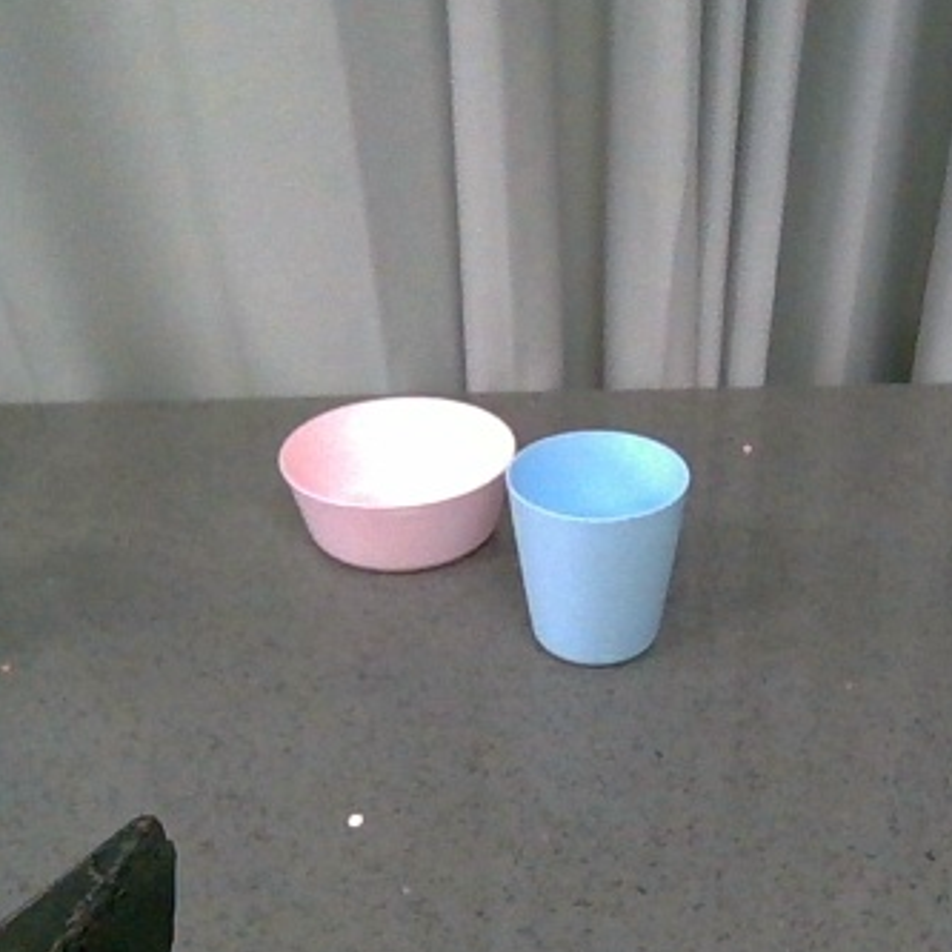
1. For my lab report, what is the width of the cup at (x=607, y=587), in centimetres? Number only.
6.5
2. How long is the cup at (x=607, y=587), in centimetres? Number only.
10.3
